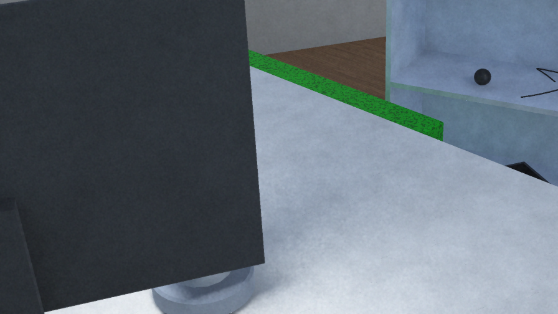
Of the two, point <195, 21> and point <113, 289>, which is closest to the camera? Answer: Pretty sure it's point <195, 21>.
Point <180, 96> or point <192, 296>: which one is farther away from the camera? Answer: Point <192, 296> is farther.
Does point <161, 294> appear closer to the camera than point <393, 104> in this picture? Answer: Yes.
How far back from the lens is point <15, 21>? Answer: Close to 735 mm.
